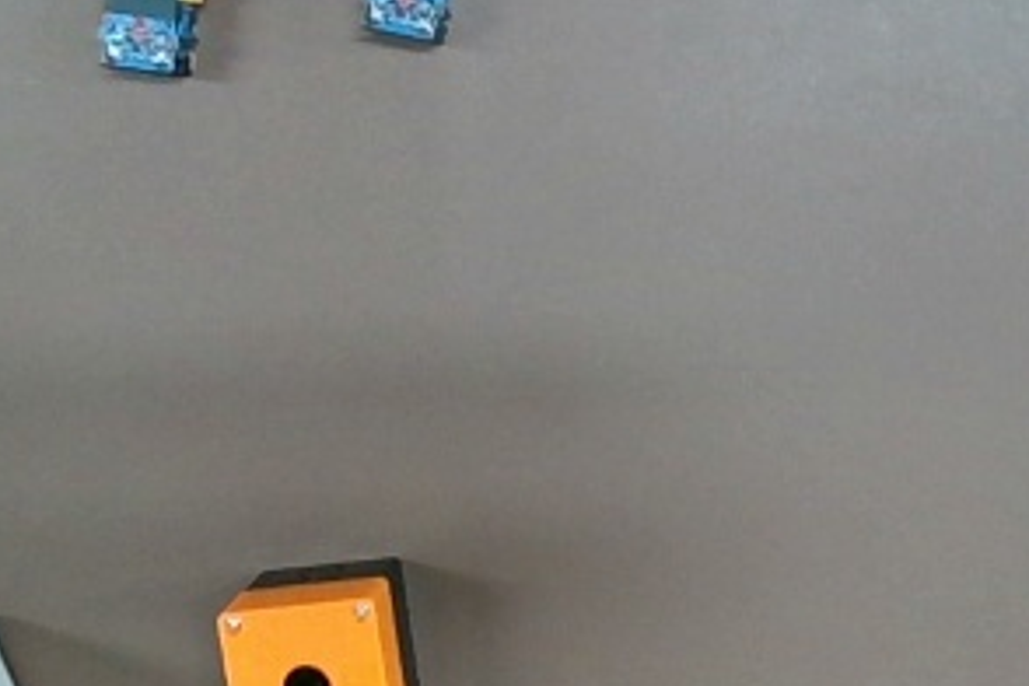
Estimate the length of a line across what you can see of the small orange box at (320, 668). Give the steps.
Real size ≈ 8.1 cm
Endpoints: (229, 680), (409, 657)
Apparent size = √((409 − 229)² + (680 − 657)²) = 181 px
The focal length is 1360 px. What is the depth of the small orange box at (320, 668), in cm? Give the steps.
Depth = focal length × real size ÷ apparent size = 1360 × 8.1 ÷ 181 = 60.9 cm
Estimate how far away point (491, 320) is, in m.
0.646
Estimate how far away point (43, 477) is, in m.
0.661
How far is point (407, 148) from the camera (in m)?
0.637
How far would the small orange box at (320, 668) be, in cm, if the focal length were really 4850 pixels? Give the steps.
Depth = focal length × real size ÷ apparent size = 4850 × 8.1 ÷ 181 = 217.0 cm
